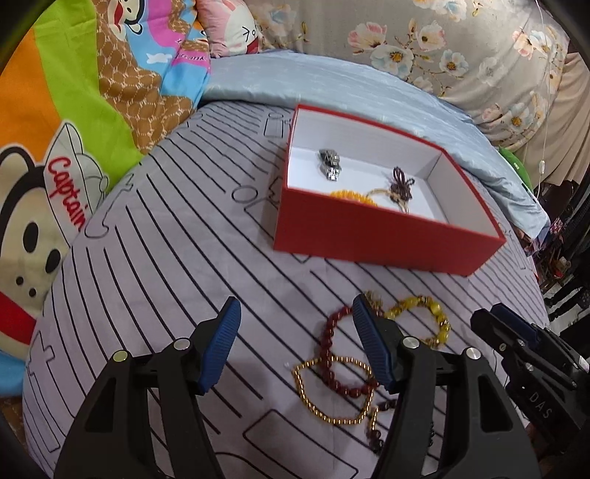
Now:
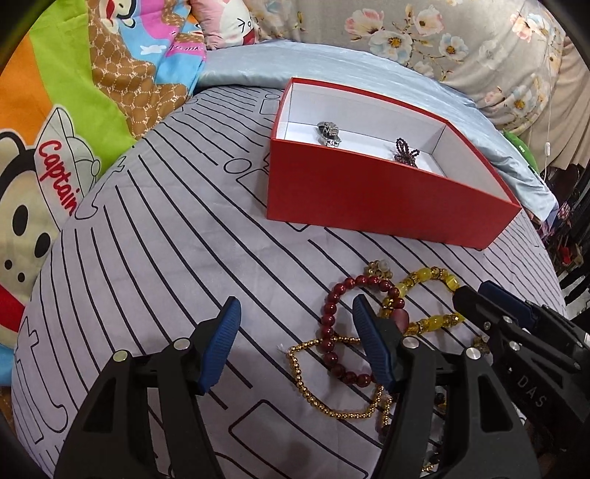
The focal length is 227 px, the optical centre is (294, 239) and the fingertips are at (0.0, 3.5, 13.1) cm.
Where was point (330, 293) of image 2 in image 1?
[328, 319]
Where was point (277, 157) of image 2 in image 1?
[288, 202]
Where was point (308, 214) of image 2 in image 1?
[310, 246]
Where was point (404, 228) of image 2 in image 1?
[396, 259]
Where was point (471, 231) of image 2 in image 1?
[457, 261]
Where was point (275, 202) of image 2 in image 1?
[281, 235]
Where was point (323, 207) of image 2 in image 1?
[324, 241]
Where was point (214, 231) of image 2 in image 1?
[225, 260]
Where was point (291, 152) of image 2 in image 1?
[301, 198]
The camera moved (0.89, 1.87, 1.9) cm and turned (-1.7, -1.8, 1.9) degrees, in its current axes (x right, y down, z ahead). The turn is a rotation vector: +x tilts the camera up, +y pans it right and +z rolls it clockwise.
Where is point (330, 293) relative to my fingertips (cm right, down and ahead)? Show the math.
Same point in image 1: (328, 319)
Lens distortion: too large to triangulate
Estimated depth ≈ 13.3 cm
Right of the camera = (x - centre x) × depth / focal length = (330 - 294) × 13.3 / 227 = 2.1 cm
Down from the camera = (y - centre y) × depth / focal length = (293 - 239) × 13.3 / 227 = 3.2 cm
Offset = (right, down, depth) - fingertips = (2.1, 3.2, 13.3) - (0.0, 3.5, 13.1) = (2.1, -0.3, 0.2) cm
Between the fingers? maybe
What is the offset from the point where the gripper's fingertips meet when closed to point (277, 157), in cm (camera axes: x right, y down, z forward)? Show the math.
Same point in image 1: (288, 202)
Lens distortion: too large to triangulate
Estimated depth ≈ 12.2 cm
Right of the camera ≈ -1.0 cm
Down from the camera ≈ -4.6 cm
Offset = (right, down, depth) - fingertips = (-1.0, -4.6, 12.2) - (0.0, 3.5, 13.1) = (-1.0, -8.1, -0.9) cm
Between the fingers? no
